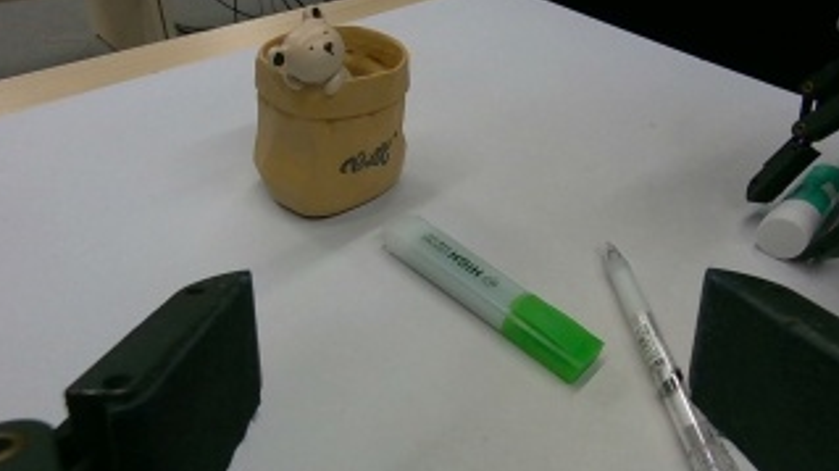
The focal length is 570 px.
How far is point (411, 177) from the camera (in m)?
0.350
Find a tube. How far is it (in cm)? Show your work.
Location: (811, 190)
Edges: (786, 191), (822, 223)
Span in pixels = √((822 − 786)² + (223 − 191)²) = 48 px
Actual span ≈ 2.7 cm
Depth = focal length × actual span / span in pixels = 570 × 2.7 / 48 = 32.1 cm
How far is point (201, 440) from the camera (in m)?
0.078
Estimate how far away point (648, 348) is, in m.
0.256
